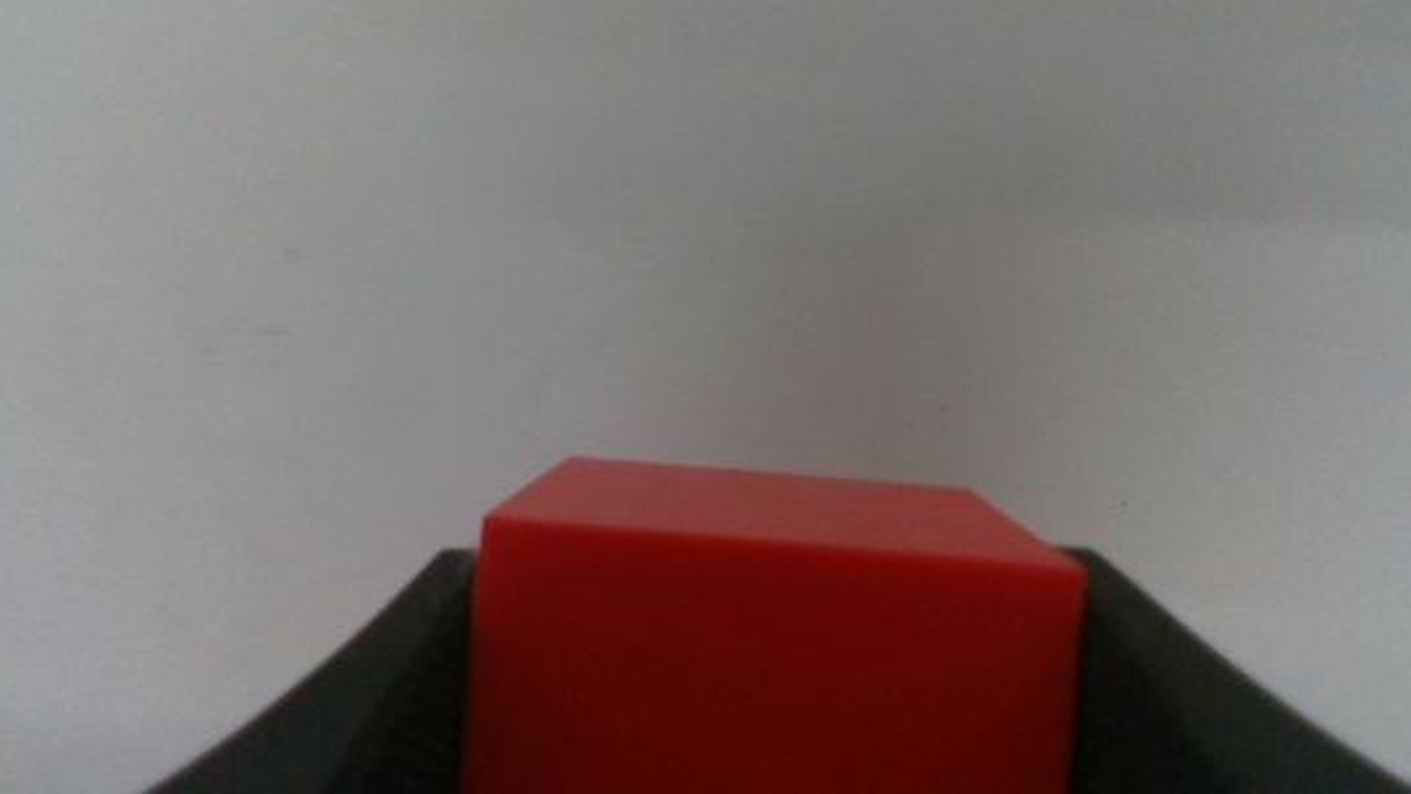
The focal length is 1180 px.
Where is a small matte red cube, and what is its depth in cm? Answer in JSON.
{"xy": [779, 634], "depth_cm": 9.9}
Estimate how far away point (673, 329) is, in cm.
18.4
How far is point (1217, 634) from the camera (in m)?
0.175
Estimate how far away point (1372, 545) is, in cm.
17.6
